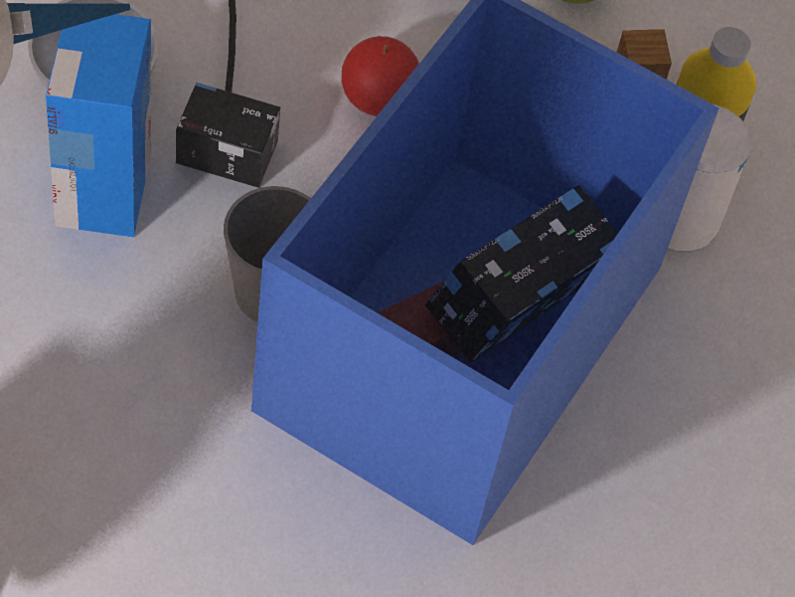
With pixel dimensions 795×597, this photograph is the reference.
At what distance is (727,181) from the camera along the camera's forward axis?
5.662 feet

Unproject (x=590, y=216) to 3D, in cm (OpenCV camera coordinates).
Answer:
(14.7, -6.3, 168.4)

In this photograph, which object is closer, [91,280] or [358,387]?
[358,387]

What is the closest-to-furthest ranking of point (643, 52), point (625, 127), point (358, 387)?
point (358, 387), point (625, 127), point (643, 52)

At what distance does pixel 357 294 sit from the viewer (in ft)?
5.762

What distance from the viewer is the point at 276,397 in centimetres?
165.5

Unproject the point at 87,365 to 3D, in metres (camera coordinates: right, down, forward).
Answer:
(-0.239, 0.052, 1.704)

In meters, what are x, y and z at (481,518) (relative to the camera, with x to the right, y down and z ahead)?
(0.062, 0.161, 1.620)

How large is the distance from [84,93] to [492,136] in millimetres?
346

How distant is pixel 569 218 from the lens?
65.99 inches

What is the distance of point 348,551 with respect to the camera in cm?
164.3

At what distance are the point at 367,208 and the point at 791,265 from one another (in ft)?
1.254

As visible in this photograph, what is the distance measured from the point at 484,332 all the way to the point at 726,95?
0.948ft

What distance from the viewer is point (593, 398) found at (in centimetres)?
173.0

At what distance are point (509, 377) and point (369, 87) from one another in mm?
270

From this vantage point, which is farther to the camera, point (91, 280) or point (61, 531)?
point (91, 280)

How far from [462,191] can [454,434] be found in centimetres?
33.0

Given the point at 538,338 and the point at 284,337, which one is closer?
the point at 284,337

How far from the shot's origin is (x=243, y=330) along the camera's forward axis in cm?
173.3

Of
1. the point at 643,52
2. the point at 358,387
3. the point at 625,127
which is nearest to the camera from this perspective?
the point at 358,387

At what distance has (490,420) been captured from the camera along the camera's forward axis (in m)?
1.500

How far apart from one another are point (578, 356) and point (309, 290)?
23.8 centimetres

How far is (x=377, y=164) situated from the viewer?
161.6cm
